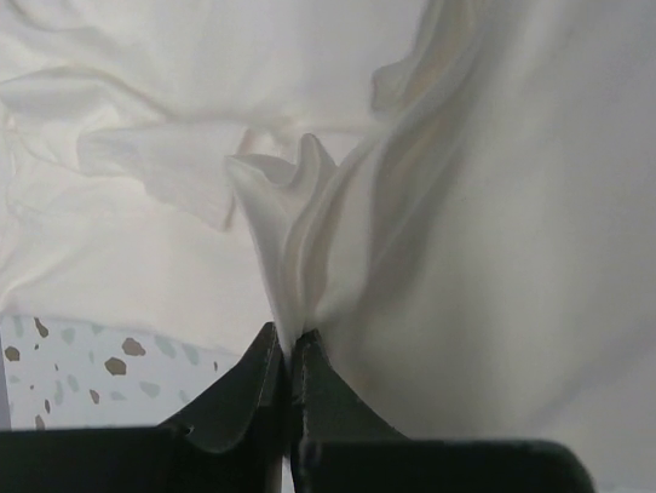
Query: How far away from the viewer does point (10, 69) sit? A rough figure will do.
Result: From the lens, point (10, 69) is about 13 in away.
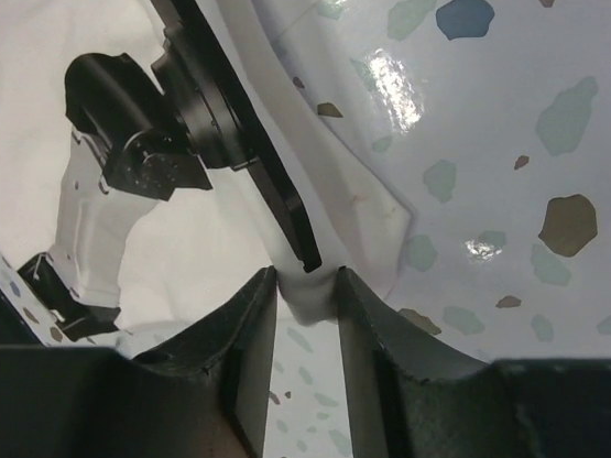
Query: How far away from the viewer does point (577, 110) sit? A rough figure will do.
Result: From the lens, point (577, 110) is about 5 in away.
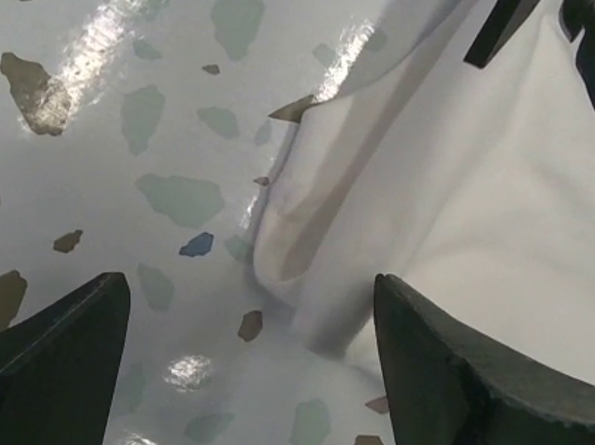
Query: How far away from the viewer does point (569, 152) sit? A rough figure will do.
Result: From the lens, point (569, 152) is about 7 in away.
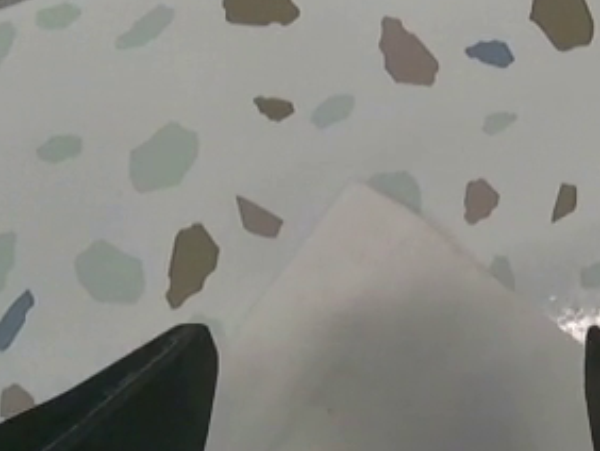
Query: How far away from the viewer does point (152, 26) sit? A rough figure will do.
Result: From the lens, point (152, 26) is about 9 in away.
